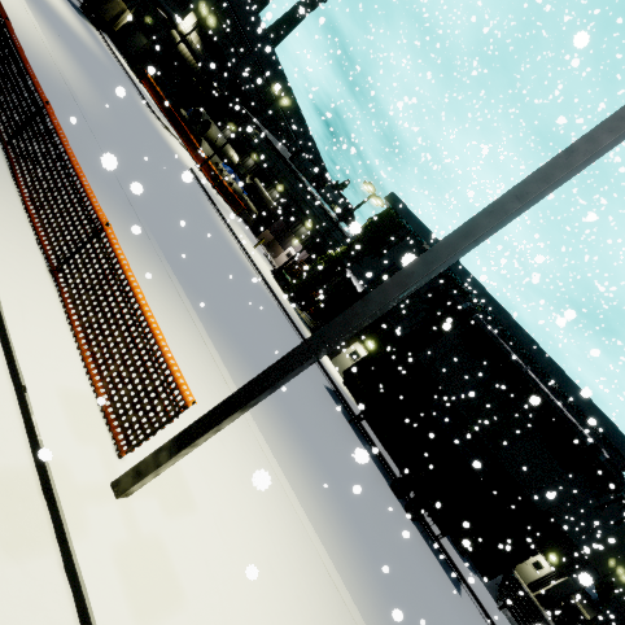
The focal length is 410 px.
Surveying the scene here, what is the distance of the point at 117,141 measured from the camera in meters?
16.5

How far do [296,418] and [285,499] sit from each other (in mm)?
5414

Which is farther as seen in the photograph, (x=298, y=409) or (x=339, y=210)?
(x=298, y=409)

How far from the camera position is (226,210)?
3495 cm

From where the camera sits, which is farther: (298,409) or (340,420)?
(340,420)

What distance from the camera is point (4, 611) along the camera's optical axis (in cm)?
253

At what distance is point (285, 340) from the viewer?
2071 cm

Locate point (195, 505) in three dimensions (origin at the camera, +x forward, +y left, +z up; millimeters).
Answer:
(4955, 1489, -2443)

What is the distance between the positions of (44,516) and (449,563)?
69.1ft

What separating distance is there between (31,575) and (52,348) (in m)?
2.50

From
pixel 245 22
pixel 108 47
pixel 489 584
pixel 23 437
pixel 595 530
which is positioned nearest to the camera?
pixel 23 437

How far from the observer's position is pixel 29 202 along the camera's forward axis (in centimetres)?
637

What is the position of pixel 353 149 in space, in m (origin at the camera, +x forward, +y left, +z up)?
(12.25, -1.09, 4.52)

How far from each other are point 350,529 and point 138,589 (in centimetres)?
813

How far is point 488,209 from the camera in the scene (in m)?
3.67

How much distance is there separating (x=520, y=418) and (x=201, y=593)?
25358 mm

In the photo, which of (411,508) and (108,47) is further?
(108,47)

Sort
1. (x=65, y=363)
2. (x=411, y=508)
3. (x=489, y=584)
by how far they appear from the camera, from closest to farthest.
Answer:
(x=65, y=363) → (x=411, y=508) → (x=489, y=584)

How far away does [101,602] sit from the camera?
3.03 m

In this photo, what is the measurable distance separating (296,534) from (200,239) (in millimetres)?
14316

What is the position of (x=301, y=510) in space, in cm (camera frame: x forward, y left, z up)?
(768, 22, -381)

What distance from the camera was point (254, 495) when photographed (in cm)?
649

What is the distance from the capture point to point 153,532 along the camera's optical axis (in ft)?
13.2
